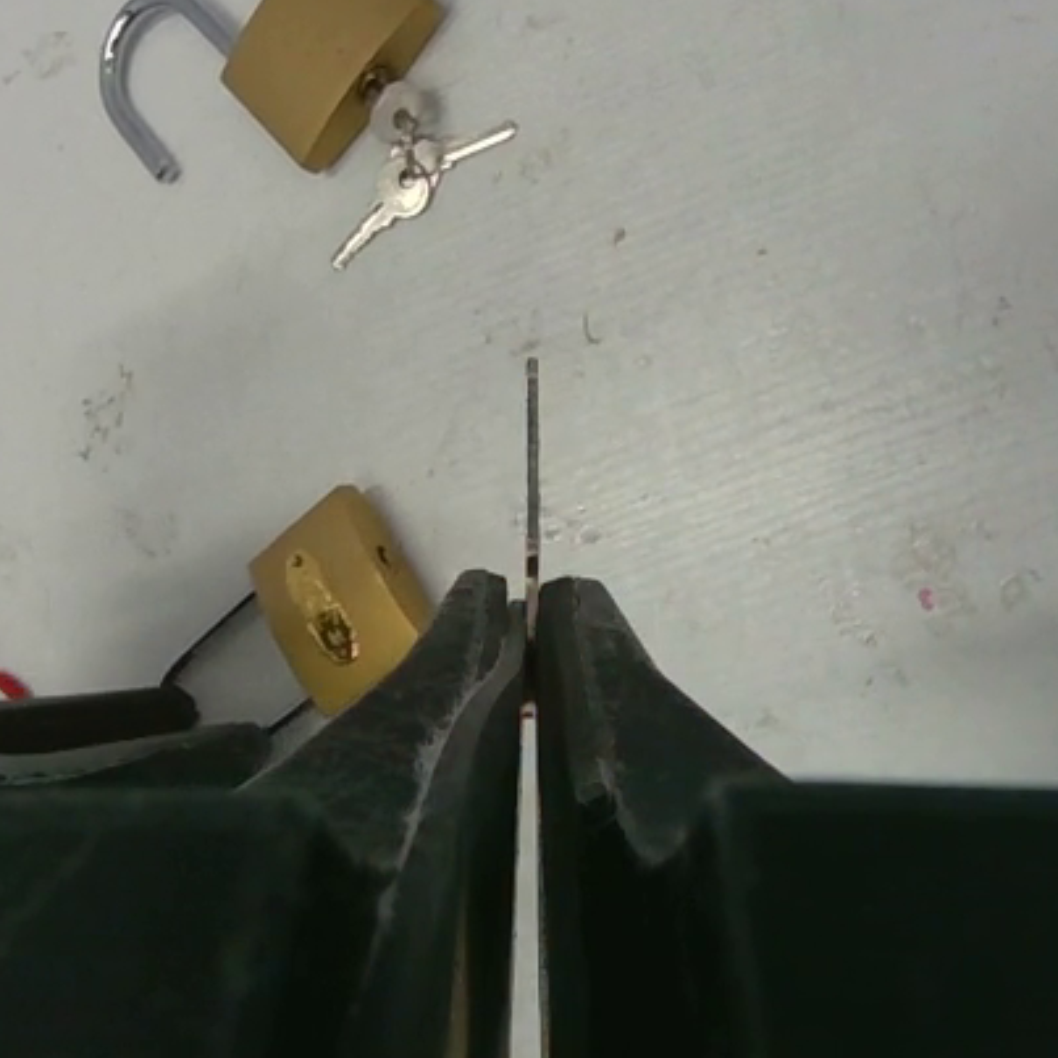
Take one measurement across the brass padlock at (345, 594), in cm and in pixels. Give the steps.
Actual size ~ 4.7 cm
Edge pixels: (277, 640), (400, 558)
Apparent size = sqrt((400 - 277)**2 + (640 - 558)**2) = 148 px
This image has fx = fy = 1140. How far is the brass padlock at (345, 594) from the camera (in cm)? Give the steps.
Depth = focal length * actual size / apparent size = 1140 * 4.7 / 148 = 36.2 cm
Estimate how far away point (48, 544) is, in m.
0.418
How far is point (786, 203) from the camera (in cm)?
30.9
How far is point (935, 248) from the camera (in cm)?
29.2
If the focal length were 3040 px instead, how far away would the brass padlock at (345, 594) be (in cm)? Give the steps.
Depth = focal length * actual size / apparent size = 3040 * 4.7 / 148 = 96.5 cm
